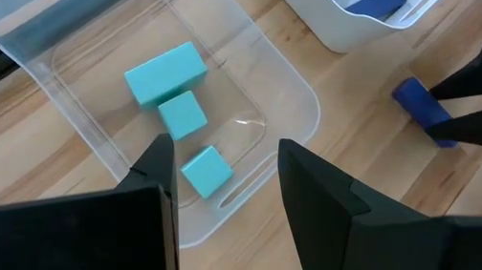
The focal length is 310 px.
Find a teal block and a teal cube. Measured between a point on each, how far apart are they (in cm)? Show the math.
Teal block: at (208, 170), depth ≈ 23.4 cm
Teal cube: at (182, 114), depth ≈ 23.9 cm
Offset across the image ≈ 4.7 cm
Depth offset = 23.9 - 23.4 = 0.5 cm
Distance = √(offset across the image² + depth offset²) = √(4.7² + 0.5²) = 4.7 cm
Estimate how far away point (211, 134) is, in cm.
27.6
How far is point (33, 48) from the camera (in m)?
0.25
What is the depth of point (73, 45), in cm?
26.7
